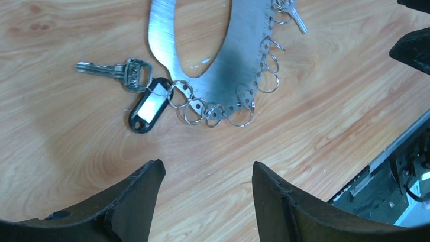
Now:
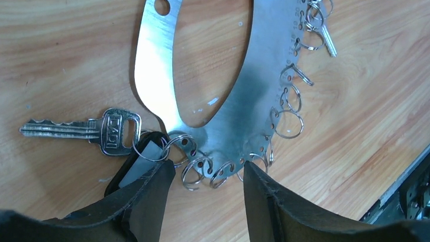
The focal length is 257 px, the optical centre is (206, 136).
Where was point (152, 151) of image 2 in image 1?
[160, 90]
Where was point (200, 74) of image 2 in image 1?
[194, 40]
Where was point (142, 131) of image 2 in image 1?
[153, 76]
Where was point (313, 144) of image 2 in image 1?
[294, 104]
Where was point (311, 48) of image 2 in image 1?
[282, 23]
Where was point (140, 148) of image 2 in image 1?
[152, 88]
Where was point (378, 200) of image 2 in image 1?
[368, 166]
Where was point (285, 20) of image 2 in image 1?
[259, 3]
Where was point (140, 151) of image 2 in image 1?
[152, 90]
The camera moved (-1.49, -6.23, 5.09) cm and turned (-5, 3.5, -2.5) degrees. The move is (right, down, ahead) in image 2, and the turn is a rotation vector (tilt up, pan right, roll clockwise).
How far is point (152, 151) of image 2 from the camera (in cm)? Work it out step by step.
Same point in image 1: (160, 90)
Lens distortion: small
Corrected for the turn = (160, 90) rotated by (5, -3.5, 2.5) degrees = (145, 63)
Parallax in y = 63 - 151 = -88 px
Pixels from centre = 63 - 136 = -73 px
Depth = (focal length × move down - pixels from centre × move ahead) / parallax = (257 × (-6.23) - (-73) × 5.09) / (-88) = (-1601.11 - (-371.57)) / (-88) = -1229.54 / (-88) = 14.0 cm
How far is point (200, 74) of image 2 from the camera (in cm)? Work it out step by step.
Same point in image 1: (194, 40)
Lens distortion: small
Corrected for the turn = (194, 40) rotated by (5, -3.5, 2.5) degrees = (182, 12)
Parallax in y = 12 - 74 = -62 px
Pixels from centre = 12 - 136 = -124 px
Depth = (focal length × move down - pixels from centre × move ahead) / parallax = (257 × (-6.23) - (-124) × 5.09) / (-62) = (-1601.11 - (-631.16)) / (-62) = -969.95 / (-62) = 15.6 cm
